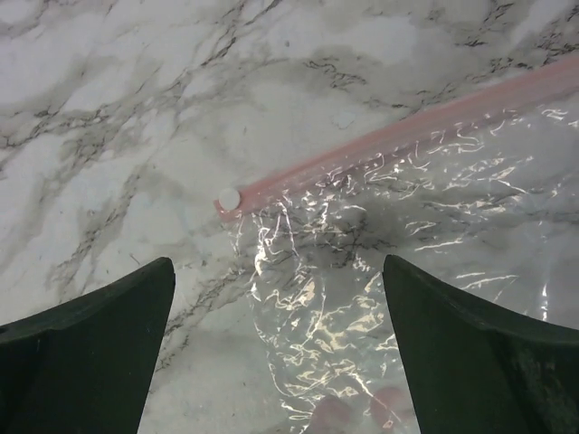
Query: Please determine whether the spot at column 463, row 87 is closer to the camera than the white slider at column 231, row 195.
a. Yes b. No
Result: a
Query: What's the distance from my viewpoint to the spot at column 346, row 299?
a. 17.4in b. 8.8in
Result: b
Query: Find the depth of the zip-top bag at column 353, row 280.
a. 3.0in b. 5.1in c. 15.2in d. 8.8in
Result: d
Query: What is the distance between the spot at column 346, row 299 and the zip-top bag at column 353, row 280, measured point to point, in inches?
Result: 0.5in
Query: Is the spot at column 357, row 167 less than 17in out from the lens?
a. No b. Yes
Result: b
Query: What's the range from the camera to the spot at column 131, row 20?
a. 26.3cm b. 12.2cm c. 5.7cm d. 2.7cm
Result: a
